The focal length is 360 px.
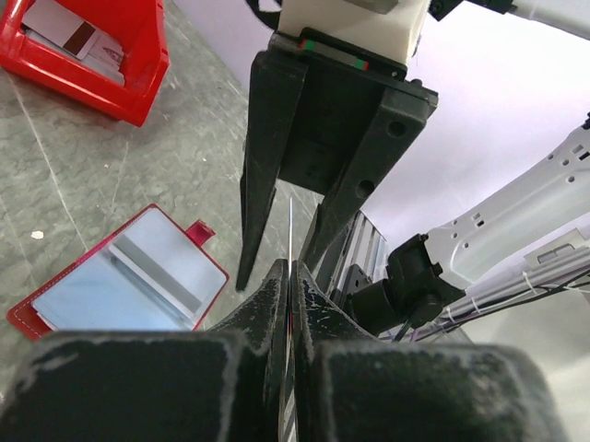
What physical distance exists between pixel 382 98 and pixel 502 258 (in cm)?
30.2

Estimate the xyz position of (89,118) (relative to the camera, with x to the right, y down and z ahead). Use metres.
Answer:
(-0.195, -0.101, 0.342)

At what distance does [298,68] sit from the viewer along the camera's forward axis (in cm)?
14.5

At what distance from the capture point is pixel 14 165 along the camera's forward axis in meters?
0.264

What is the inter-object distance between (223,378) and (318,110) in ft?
0.500

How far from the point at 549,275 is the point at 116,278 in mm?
727

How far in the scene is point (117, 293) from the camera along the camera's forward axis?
260 mm

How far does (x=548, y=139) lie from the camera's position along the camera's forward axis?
0.586 m

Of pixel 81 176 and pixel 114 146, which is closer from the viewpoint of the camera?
pixel 81 176

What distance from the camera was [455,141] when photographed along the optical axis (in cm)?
63.2

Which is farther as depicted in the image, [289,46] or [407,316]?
[407,316]

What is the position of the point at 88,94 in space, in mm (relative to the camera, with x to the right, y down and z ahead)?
(-181, -114, 315)

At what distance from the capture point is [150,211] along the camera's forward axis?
0.315 meters

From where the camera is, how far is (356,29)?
0.481 ft

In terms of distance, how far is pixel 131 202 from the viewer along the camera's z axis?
12.84 inches

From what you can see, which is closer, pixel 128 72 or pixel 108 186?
pixel 108 186

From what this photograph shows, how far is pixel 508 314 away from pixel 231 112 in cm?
77.1

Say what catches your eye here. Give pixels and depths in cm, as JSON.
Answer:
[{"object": "small red bin", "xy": [139, 82], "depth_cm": 35.8}]
